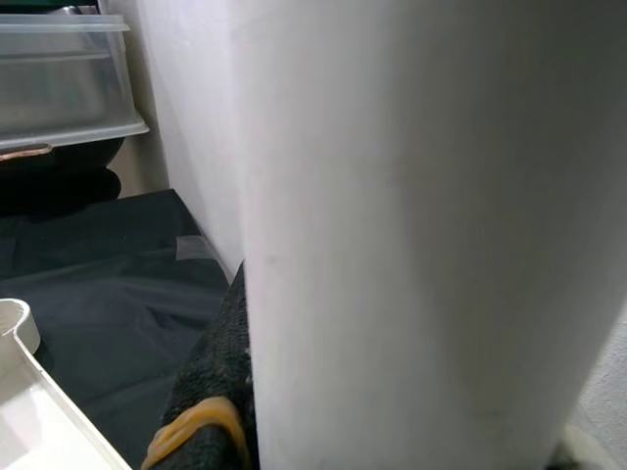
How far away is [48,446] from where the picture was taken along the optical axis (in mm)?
235

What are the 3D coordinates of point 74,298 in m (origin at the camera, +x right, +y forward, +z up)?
(-0.225, 0.368, -0.066)

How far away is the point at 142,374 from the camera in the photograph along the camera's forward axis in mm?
296

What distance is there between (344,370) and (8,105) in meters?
0.612

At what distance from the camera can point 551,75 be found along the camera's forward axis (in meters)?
0.039

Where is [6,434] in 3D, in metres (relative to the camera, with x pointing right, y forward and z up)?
(-0.191, 0.244, -0.129)

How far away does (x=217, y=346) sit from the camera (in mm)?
66

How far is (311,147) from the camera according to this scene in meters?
0.045

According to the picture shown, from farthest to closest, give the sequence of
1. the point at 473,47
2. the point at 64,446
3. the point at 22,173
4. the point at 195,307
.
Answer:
the point at 22,173 > the point at 195,307 > the point at 64,446 > the point at 473,47

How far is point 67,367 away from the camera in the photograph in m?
0.299

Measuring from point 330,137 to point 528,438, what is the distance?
0.056 metres

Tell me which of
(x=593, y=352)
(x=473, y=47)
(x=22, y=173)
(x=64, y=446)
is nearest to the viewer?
(x=473, y=47)

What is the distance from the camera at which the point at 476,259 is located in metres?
0.047

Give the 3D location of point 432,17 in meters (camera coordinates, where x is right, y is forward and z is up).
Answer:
(0.011, 0.037, 0.020)

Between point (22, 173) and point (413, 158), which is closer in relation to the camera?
point (413, 158)

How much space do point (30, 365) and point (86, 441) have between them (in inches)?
3.14

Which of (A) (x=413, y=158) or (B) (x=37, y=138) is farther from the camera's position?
(B) (x=37, y=138)

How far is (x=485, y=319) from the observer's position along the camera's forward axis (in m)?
0.050

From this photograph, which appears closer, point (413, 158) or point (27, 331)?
point (413, 158)

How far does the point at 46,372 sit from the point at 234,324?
0.918 ft

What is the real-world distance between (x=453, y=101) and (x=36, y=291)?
1.462 ft

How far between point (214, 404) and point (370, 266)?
0.036 meters

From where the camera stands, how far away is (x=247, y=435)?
64 millimetres
